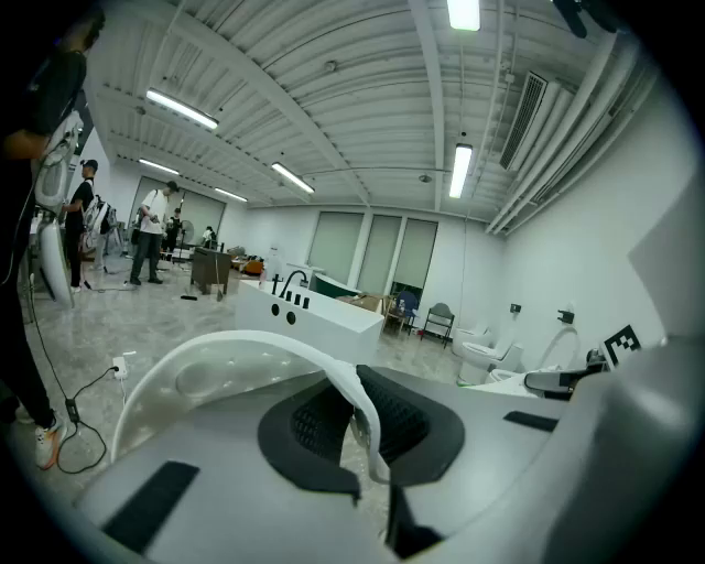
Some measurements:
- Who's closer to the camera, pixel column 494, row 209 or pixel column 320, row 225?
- Pixel column 494, row 209
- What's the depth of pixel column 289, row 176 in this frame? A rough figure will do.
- Around 2.9m
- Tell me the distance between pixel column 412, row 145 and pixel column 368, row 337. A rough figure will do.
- Around 2.6m
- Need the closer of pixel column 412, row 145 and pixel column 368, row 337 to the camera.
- Pixel column 368, row 337
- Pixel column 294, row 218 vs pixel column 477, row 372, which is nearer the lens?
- Pixel column 477, row 372
